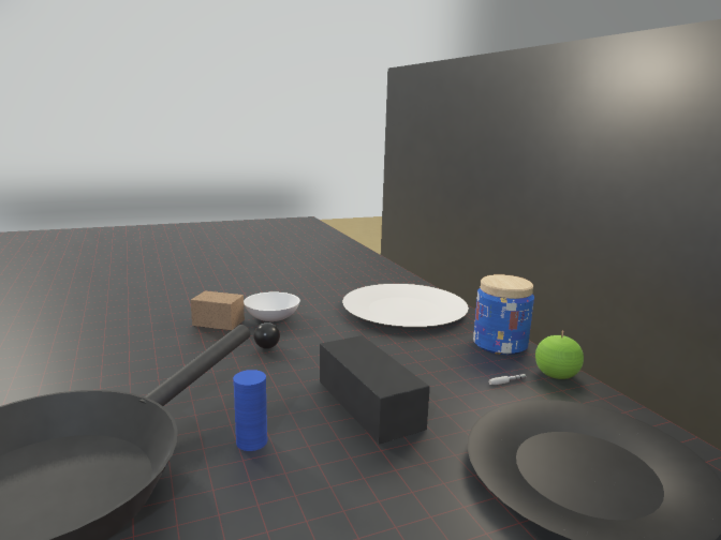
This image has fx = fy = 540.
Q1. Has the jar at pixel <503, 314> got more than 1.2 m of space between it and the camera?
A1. no

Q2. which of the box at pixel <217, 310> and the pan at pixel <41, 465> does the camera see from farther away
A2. box

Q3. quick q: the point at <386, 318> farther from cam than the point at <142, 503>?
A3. yes

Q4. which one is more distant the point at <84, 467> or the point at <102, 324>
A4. point at <102, 324>

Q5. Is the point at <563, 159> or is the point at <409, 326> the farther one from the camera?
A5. point at <563, 159>

